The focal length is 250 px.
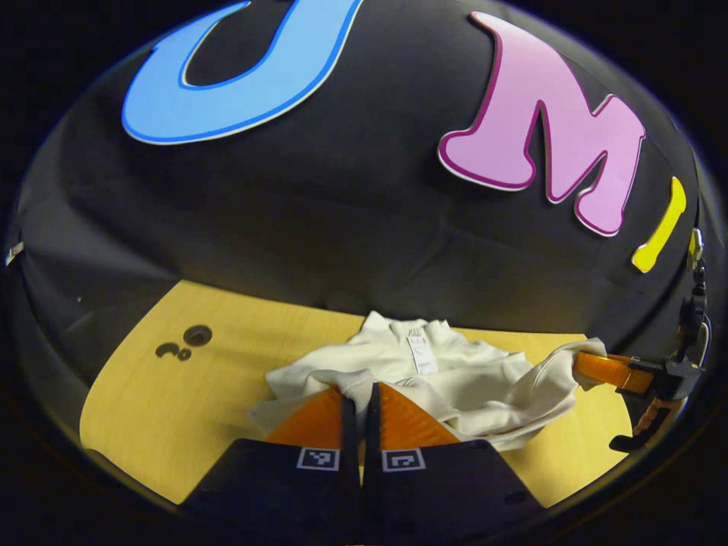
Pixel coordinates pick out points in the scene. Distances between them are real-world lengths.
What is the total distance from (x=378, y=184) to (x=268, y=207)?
0.450 ft

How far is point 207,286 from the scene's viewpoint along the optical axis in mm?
425

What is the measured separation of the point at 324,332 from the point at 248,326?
0.135 m

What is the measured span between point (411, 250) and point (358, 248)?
2.78 inches

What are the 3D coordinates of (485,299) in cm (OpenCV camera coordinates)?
(21.3, 5.1, 38.5)

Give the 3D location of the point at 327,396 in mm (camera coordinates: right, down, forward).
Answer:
(-19, 72, 108)

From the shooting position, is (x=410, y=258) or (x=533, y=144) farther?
(x=410, y=258)

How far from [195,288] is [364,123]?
1.493 feet

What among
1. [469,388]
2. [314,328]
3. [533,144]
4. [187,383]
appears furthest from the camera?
[314,328]

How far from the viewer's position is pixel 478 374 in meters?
0.339

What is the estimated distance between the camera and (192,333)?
1.074ft

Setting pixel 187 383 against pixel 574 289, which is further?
pixel 574 289

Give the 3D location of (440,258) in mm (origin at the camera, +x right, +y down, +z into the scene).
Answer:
(106, -22, 323)

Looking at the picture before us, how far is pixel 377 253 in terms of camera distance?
12.79 inches

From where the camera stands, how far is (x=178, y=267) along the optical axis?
373mm

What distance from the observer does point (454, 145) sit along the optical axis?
0.200 m

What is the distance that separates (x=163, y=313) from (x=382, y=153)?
0.476m

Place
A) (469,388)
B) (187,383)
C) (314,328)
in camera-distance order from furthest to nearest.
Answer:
(314,328) → (469,388) → (187,383)

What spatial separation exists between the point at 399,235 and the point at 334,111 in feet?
0.599

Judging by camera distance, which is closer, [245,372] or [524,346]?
[245,372]

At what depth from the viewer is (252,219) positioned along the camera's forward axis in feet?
0.941

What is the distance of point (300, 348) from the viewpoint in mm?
361

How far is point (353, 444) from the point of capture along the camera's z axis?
6.9cm
